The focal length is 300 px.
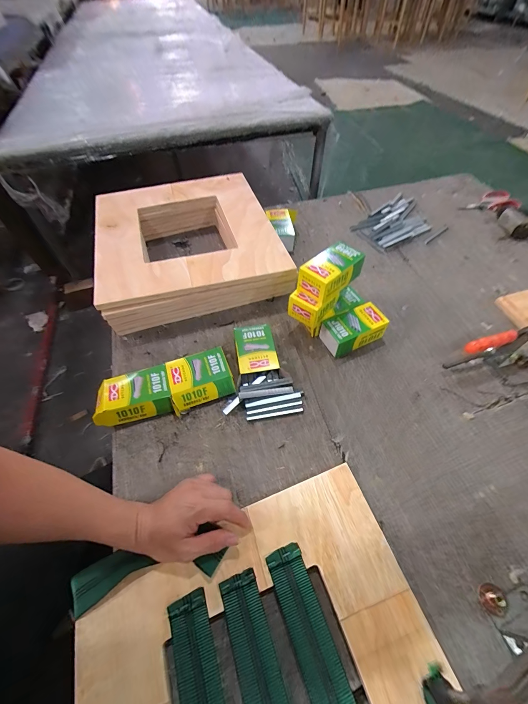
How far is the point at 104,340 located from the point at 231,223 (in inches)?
35.02

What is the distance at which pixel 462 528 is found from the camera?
42.6cm

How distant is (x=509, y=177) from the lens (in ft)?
6.34

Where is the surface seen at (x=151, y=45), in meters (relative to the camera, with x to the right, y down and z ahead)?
(-0.702, -1.917, 1.843)

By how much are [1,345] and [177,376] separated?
51.56 inches

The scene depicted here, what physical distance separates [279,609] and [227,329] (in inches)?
18.66

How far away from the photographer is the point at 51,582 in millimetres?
439

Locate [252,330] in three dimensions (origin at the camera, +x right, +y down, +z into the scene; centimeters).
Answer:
(-2.3, -4.3, 59.7)

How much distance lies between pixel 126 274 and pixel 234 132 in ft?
2.60

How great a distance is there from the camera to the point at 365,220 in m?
0.86

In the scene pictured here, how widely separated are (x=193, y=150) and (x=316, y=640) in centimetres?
138.0

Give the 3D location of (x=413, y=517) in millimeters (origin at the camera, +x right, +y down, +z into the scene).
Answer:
(222, 245, 437)

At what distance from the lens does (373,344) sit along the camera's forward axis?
0.61m

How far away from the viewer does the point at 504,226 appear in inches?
31.96

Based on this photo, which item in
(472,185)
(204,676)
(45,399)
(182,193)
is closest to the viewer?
(204,676)

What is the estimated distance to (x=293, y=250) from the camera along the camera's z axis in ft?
2.60

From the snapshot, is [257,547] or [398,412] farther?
[398,412]

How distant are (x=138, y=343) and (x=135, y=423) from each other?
0.19 m

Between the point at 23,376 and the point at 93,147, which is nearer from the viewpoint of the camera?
the point at 93,147

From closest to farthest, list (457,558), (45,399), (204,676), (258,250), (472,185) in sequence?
(204,676) < (457,558) < (258,250) < (472,185) < (45,399)

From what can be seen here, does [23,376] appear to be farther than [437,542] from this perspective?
Yes

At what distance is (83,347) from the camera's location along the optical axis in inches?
50.93

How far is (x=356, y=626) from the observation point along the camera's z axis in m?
0.35
